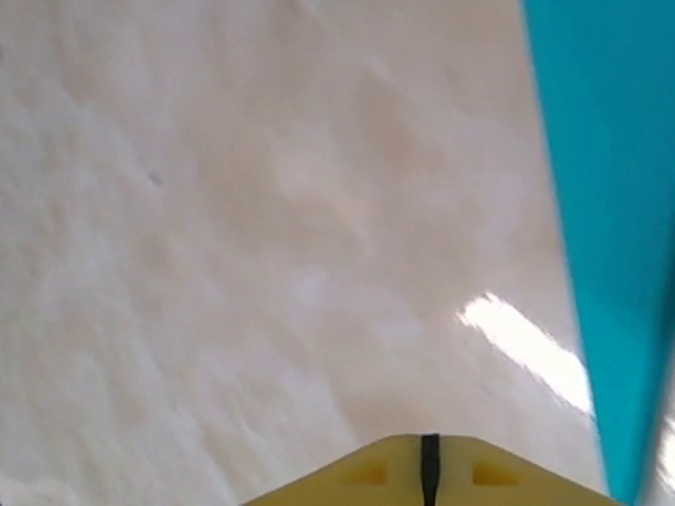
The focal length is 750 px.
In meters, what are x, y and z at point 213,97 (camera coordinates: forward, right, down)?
(0.201, -0.032, -0.041)

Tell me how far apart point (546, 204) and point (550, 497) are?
0.07 meters

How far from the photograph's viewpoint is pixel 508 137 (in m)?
0.14

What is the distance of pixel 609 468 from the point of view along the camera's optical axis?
12.5 cm

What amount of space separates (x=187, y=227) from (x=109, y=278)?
4.9 centimetres

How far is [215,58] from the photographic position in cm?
19.8

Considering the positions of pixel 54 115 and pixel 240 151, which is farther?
pixel 54 115

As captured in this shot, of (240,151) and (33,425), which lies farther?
(33,425)

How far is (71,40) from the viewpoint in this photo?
0.835ft

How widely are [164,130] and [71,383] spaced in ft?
0.35

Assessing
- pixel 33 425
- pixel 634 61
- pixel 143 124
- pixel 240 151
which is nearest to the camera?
pixel 634 61

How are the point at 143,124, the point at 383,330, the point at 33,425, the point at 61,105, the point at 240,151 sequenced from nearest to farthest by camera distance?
the point at 383,330 → the point at 240,151 → the point at 143,124 → the point at 61,105 → the point at 33,425

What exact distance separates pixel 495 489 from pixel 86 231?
0.21 m

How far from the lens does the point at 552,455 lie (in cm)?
13.8

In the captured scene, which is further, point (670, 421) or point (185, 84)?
point (185, 84)

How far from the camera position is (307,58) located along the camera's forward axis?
17.4 cm

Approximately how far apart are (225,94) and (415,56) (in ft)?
0.21

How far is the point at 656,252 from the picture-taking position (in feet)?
0.38

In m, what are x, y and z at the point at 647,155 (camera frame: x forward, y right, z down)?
(0.116, 0.050, -0.016)

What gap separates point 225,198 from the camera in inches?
7.95

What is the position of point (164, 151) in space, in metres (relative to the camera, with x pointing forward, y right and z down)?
(0.221, -0.049, -0.030)

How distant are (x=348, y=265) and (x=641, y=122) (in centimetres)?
7.6

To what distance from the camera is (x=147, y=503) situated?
0.25 m
